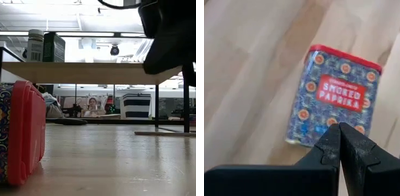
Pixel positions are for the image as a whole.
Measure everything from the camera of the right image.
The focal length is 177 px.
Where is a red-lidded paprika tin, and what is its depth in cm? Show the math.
Position in the image: (333, 98)
Edge pixels: (297, 92), (373, 107)
Size in pixels = √((373 - 297)² + (107 - 92)²) = 77 px
Real size ≈ 6.3 cm
Depth = focal length × real size / size in pixels = 177 × 6.3 / 77 = 14.5 cm
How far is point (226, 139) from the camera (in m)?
0.15
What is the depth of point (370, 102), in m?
0.14
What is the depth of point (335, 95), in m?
0.14
